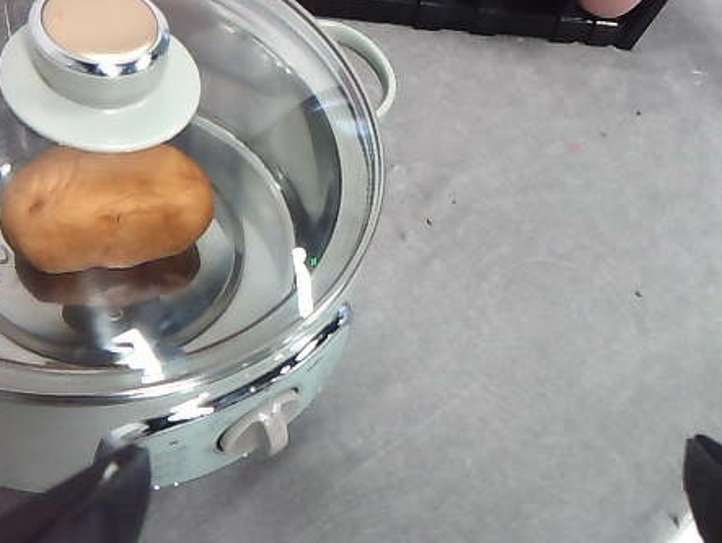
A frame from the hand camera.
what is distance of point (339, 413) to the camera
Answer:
17.0 inches
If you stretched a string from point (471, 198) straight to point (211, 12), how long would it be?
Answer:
9.1 inches
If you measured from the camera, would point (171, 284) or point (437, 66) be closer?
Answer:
Point (171, 284)
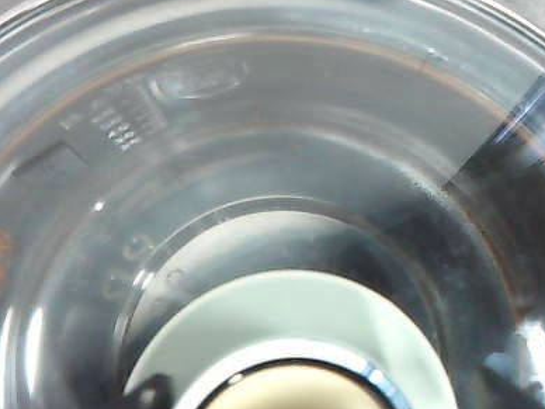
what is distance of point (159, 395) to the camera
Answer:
4.3 inches
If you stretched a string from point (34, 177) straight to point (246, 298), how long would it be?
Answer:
3.4 inches
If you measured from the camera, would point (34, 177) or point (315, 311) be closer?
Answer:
Point (315, 311)
